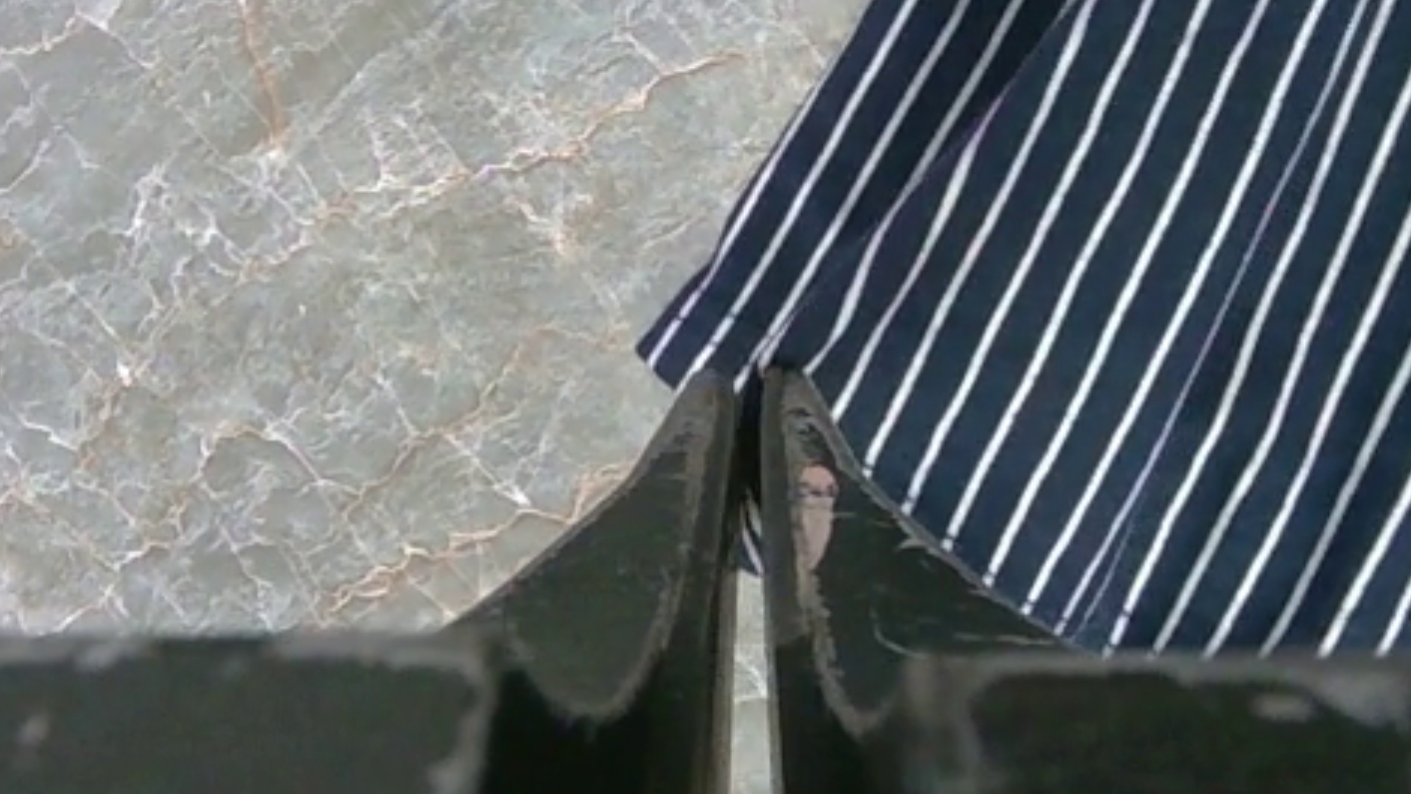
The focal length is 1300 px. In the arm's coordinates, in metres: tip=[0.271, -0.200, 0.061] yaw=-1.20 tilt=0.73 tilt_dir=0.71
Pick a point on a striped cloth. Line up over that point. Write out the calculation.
Striped cloth: at (1367, 259)
Spot straight below the gripper: (840, 305)
Gap right in the picture ≈ 0.071 m
Gap up in the picture ≈ 0.011 m
Picture right, in the arm's axes = (cos(yaw), sin(yaw)) = (cos(-1.20), sin(-1.20)) = (0.362, -0.932)
Picture up, in the arm's axes = (-sin(yaw), cos(yaw)) = (0.932, 0.362)
Move = gap right · picture right + gap up · picture up = 0.071 · (0.362, -0.932) + 0.011 · (0.932, 0.362) = (0.036, -0.062) m
Target = tip + move = (0.271, -0.200) + (0.036, -0.062) = (0.307, -0.262) m
Length of the move = √(0.036² + (-0.062)²) = 0.072 m
Already lined up (within 0.02 m)? 0.072 ≥ 0.02, so no
